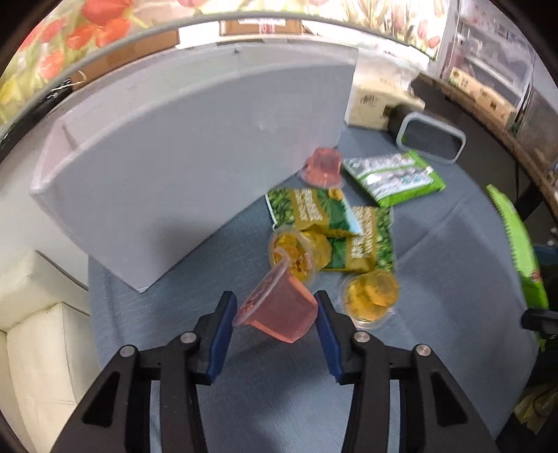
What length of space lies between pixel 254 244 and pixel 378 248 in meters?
0.099

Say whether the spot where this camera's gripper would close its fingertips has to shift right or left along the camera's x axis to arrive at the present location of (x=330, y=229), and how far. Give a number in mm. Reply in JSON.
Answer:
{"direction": "right", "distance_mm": 41}

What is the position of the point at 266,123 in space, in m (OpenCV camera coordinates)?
(-0.007, -0.085, 0.139)

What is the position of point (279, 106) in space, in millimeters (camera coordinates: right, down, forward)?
(3, -98, 136)

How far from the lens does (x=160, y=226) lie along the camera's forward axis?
12.5cm

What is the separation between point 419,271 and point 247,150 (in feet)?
0.587

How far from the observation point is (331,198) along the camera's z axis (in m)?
0.191

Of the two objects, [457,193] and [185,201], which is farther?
[457,193]

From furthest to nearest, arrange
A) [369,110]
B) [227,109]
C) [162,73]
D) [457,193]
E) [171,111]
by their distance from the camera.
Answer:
[369,110], [457,193], [162,73], [227,109], [171,111]

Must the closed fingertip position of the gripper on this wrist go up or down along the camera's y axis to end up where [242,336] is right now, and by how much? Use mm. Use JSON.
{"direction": "down", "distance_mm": 31}

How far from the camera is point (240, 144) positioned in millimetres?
135

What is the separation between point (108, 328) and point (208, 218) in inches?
5.06

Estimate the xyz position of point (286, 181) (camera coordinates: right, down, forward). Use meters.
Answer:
(0.011, -0.061, 0.213)

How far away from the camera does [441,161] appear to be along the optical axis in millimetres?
268

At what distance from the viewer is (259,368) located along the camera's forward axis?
12.3cm

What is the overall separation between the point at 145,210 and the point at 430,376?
15.8 centimetres

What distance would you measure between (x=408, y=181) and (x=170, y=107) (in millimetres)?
243

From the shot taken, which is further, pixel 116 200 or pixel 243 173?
pixel 243 173

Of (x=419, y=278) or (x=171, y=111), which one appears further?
(x=419, y=278)

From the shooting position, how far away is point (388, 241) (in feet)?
0.512

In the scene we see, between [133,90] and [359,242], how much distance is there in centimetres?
31.0

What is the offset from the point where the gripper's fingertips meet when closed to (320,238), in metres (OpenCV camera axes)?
(0.032, -0.036, 0.019)

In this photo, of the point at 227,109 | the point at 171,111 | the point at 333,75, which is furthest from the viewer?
the point at 333,75

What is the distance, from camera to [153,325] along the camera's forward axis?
0.436 ft

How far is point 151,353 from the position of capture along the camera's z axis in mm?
69

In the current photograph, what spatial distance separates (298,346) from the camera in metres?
0.132

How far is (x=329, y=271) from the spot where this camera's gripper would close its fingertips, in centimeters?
5.3
